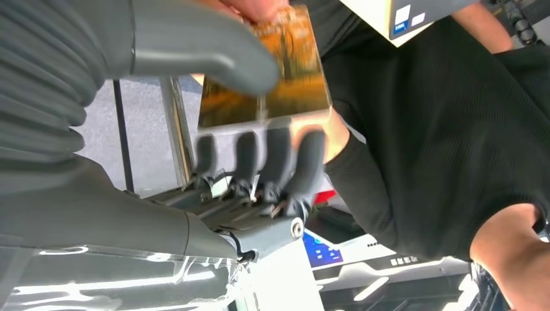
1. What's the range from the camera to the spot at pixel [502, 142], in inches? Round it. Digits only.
16
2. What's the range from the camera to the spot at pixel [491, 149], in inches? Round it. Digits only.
17
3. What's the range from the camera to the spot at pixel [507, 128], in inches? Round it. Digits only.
17
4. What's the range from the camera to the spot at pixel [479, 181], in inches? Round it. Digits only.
17
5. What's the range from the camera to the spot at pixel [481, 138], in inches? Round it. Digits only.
17
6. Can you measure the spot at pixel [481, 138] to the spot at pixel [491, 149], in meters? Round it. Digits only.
0.02
